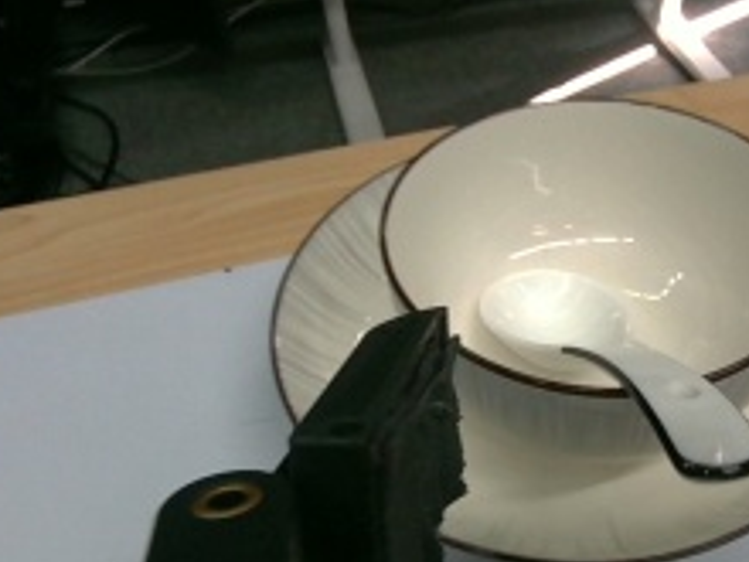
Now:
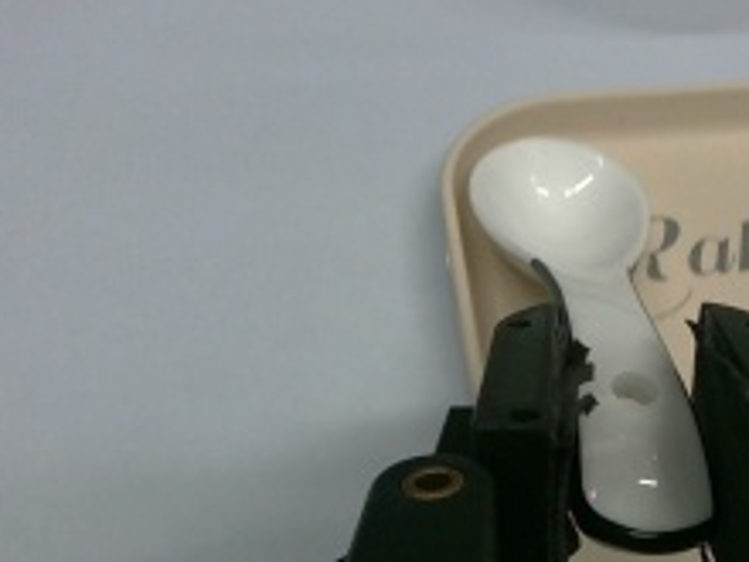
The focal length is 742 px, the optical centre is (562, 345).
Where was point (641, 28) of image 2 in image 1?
out of view
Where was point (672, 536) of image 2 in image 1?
on the gripper
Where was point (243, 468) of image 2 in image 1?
out of view
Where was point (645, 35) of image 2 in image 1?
out of view
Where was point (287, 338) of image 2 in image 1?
out of view
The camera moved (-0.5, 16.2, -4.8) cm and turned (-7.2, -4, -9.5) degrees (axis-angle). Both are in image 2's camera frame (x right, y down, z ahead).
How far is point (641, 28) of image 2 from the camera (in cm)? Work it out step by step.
Same point in image 1: out of view, so can't triangulate
Depth by eye ≈ 24.5 cm
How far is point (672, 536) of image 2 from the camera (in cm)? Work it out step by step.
Same point in image 1: it moves with the camera, so can't triangulate
Depth by eye ≈ 8.9 cm
